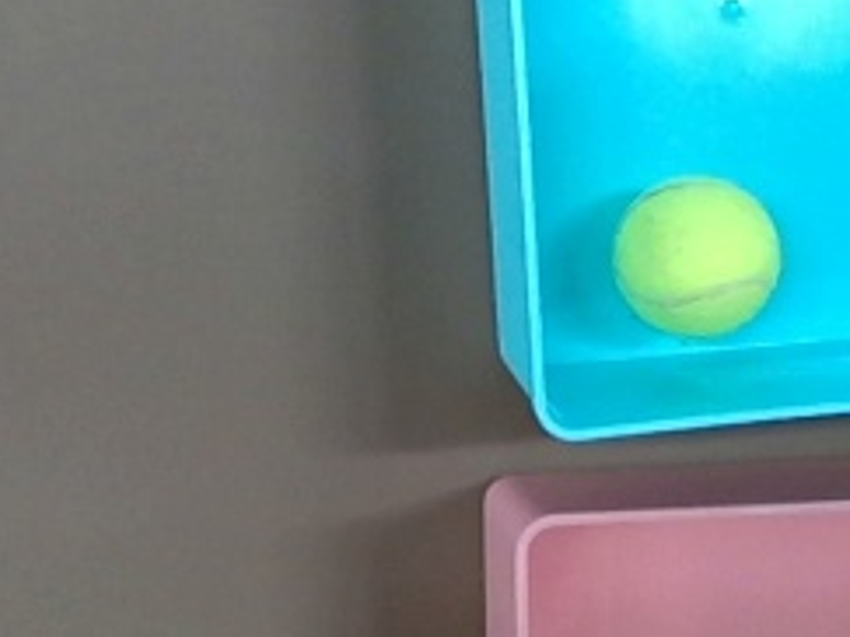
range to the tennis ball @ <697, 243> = 54 cm.
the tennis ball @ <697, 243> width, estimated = 6 cm.
